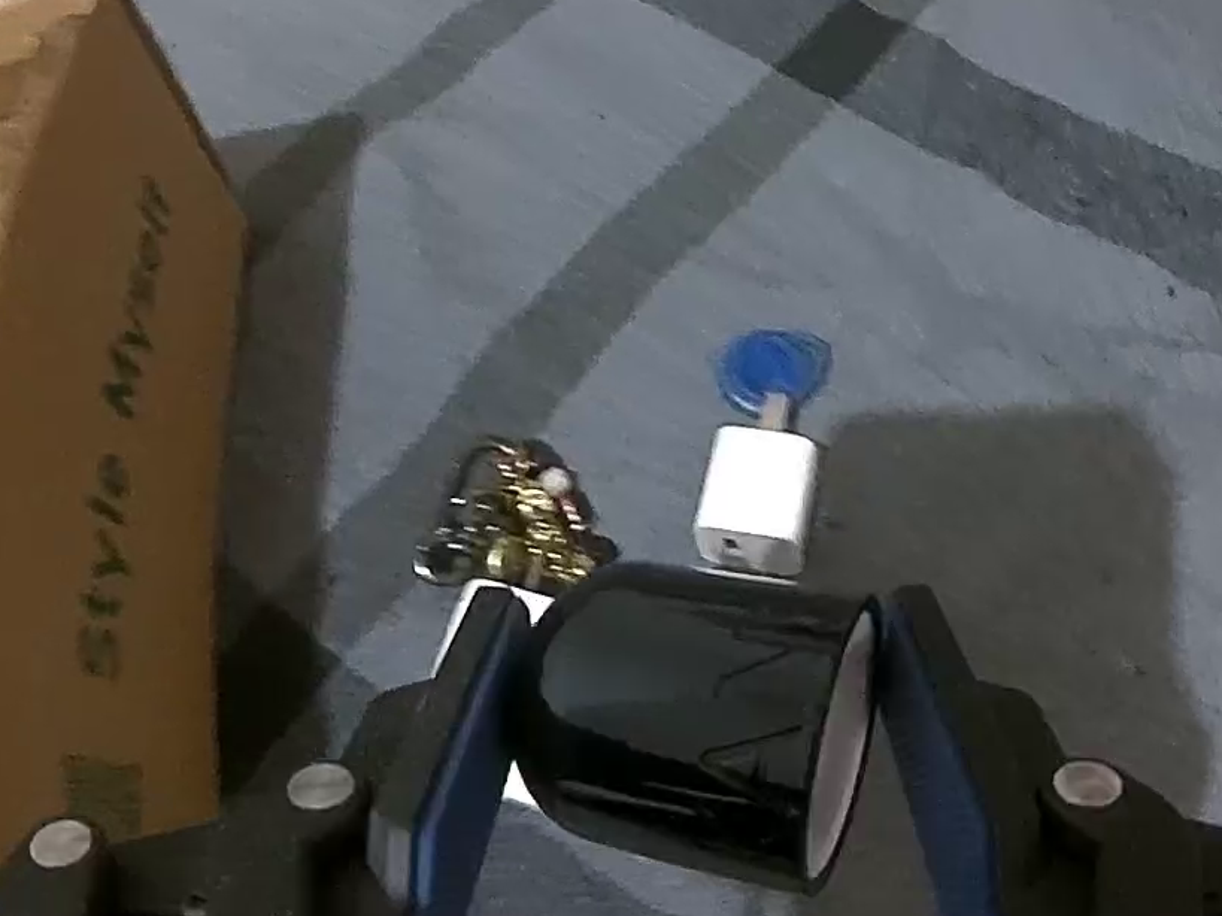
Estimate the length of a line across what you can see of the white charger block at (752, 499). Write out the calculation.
Real size ≈ 2.8 cm
Edge pixels: (702, 490), (812, 510)
Size in the image = √((812 − 702)² + (510 − 490)²) = 112 px
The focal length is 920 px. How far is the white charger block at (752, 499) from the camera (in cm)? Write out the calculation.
Depth = focal length × real size ÷ size in the image = 920 × 2.8 ÷ 112 = 23.0 cm
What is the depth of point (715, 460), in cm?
23.7
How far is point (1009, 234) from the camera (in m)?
0.29
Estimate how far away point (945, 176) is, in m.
0.30
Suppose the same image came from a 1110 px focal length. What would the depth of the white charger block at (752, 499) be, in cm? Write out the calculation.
Depth = focal length × real size ÷ size in the image = 1110 × 2.8 ÷ 112 = 27.8 cm
